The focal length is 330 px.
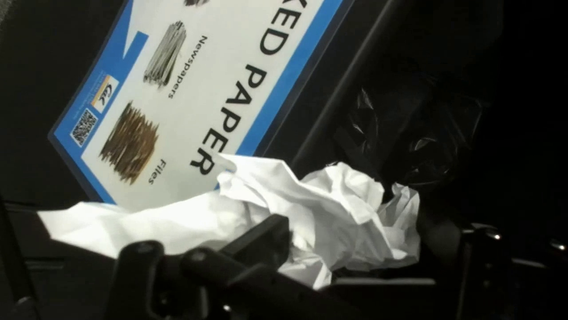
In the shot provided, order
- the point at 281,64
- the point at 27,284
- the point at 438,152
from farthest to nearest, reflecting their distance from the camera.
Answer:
1. the point at 438,152
2. the point at 27,284
3. the point at 281,64

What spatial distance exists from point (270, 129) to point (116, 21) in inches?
8.69

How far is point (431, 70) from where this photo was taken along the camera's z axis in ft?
1.430

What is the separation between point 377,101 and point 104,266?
0.450 meters

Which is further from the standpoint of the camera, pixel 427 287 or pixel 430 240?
pixel 430 240

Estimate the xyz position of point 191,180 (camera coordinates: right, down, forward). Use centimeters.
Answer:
(-5.4, 1.1, 18.7)

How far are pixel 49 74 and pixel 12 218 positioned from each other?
0.524ft

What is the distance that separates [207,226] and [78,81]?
0.247 meters

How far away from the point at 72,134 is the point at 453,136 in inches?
18.62

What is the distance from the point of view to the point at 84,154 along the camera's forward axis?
258mm

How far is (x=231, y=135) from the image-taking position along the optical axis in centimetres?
18.1

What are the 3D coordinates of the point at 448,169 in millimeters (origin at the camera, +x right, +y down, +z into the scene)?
(238, 11, 477)

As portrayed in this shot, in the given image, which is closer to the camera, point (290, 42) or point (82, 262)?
point (290, 42)

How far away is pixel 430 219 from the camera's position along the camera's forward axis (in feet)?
0.467

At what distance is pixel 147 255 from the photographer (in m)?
0.090

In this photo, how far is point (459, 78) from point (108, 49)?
41.4 centimetres

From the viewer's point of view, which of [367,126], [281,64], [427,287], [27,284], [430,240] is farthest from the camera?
[367,126]

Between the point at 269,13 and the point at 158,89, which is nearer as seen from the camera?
the point at 269,13

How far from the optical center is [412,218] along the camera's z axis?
15.5 centimetres

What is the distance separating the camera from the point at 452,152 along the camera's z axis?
1.566 feet

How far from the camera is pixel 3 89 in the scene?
0.413 m

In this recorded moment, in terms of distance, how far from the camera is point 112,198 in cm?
22.2

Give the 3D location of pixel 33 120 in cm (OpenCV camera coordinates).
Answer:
(-25.7, -4.3, 33.2)
